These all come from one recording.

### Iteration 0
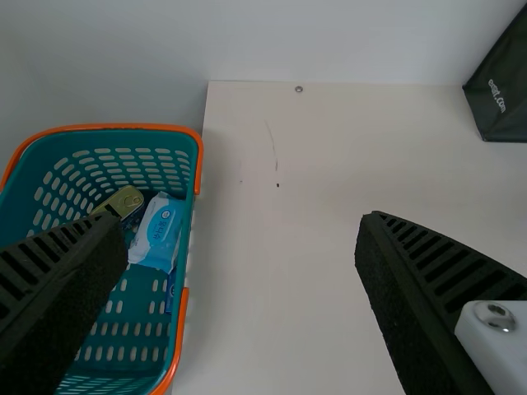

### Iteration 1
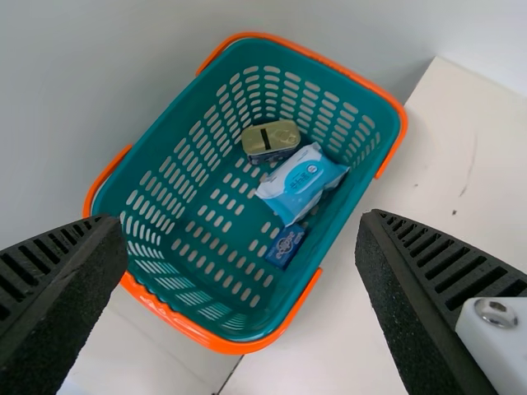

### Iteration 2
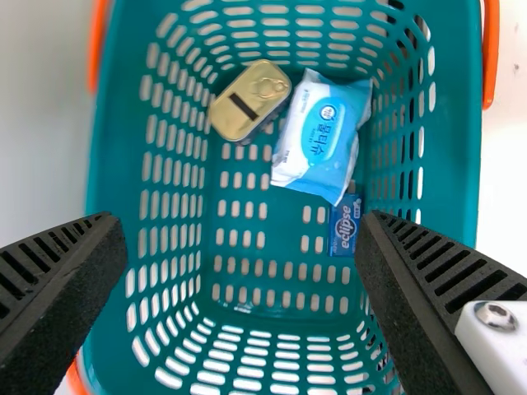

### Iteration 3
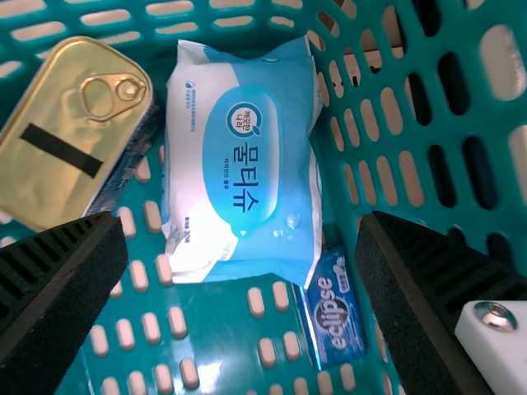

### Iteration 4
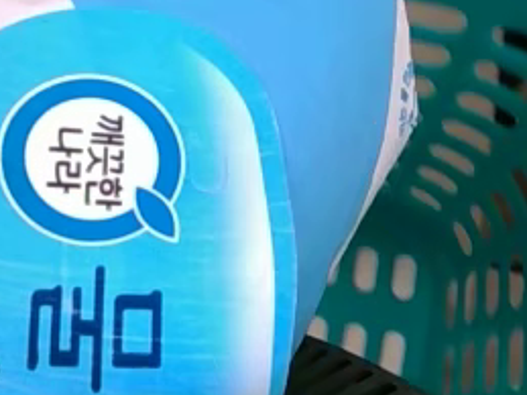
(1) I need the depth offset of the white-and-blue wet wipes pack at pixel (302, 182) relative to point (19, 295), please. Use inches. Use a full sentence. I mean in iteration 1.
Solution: Along the optical axis, the white-and-blue wet wipes pack at pixel (302, 182) is offset behind point (19, 295) by 17.9 inches.
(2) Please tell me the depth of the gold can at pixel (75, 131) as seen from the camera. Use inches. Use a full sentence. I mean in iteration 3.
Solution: The picture puts the gold can at pixel (75, 131) at a depth of 6.3 inches.
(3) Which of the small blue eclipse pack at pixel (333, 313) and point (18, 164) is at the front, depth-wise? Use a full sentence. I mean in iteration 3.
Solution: Out of the small blue eclipse pack at pixel (333, 313) and point (18, 164), closest to the camera is point (18, 164).
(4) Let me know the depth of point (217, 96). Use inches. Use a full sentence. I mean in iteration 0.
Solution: The picture puts point (217, 96) at a depth of 23.3 inches.
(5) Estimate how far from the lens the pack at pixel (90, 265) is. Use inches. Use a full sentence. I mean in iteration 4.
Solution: The z-distance from the camera to the pack at pixel (90, 265) is 3.1 inches.
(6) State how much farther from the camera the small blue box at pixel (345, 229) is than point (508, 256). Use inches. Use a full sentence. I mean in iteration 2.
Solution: Taking point (508, 256) as the reference, the small blue box at pixel (345, 229) is farther away by 4.7 inches.
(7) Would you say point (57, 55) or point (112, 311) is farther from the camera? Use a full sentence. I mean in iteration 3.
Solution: Of point (57, 55) and point (112, 311), the one with the larger depth is point (112, 311).
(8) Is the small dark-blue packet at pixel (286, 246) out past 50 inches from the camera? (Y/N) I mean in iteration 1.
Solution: N
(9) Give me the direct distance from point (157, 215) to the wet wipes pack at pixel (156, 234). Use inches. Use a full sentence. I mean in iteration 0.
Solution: distance from point (157, 215) to the wet wipes pack at pixel (156, 234) is roughly 1.5 inches
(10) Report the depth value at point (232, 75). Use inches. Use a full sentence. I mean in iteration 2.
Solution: The depth at point (232, 75) is 15.9 inches.
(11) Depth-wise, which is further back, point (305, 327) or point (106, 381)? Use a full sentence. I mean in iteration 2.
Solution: As for point (305, 327) and point (106, 381), the farther away is point (305, 327).
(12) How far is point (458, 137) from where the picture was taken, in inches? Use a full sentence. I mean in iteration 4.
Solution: The estimated depth of point (458, 137) from the camera is 11.5 inches.
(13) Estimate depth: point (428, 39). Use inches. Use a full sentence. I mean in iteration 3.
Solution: The distance between the lens and point (428, 39) is 4.6 inches.
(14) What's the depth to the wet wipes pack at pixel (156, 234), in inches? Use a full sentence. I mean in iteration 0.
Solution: Relative to the camera, the wet wipes pack at pixel (156, 234) sits at a depth of 22.1 inches.
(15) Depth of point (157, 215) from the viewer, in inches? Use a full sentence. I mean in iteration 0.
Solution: The distance from the camera to point (157, 215) is 22.8 inches.
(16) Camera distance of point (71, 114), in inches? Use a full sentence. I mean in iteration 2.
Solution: From the lens, point (71, 114) is about 12.9 inches away.
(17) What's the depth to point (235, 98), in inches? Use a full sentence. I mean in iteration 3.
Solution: The estimated depth of point (235, 98) from the camera is 7.1 inches.
